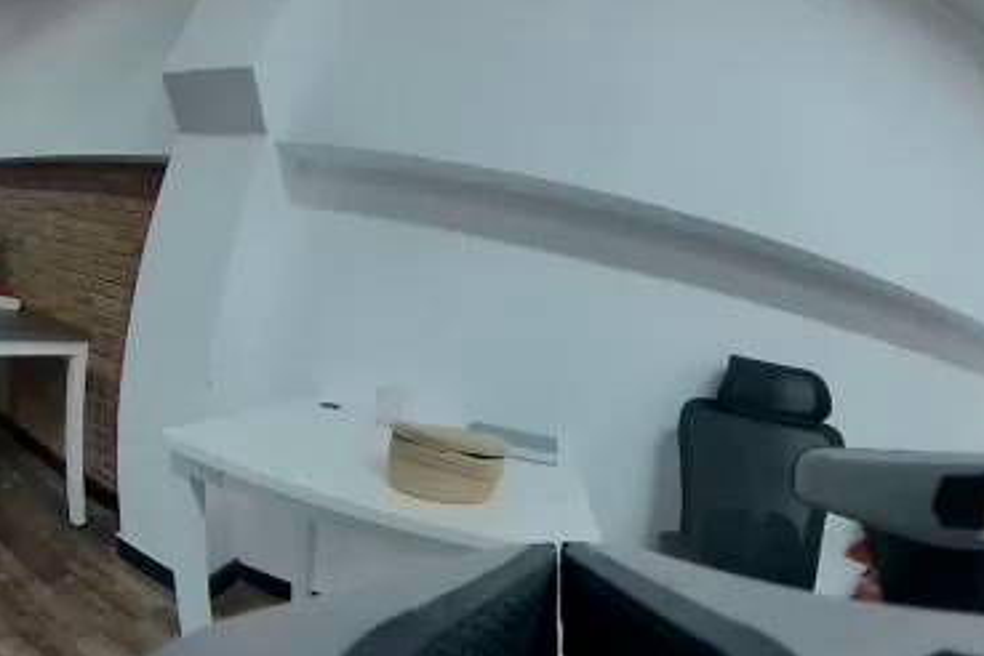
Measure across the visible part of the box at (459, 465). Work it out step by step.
Actual size ~ 19.3 cm
Endpoints: (390, 459), (501, 470)
Apparent size = sqrt((501 - 390)**2 + (470 - 459)**2) = 112 px
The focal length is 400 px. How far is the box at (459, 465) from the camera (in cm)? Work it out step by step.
Distance from the camera = focal length * actual size / apparent size = 400 * 19.3 / 112 = 68.9 cm
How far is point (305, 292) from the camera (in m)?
1.158
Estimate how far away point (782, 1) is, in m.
1.085
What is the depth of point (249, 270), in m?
1.046
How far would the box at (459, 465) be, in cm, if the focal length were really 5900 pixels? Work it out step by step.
Distance from the camera = focal length * actual size / apparent size = 5900 * 19.3 / 112 = 1016.7 cm
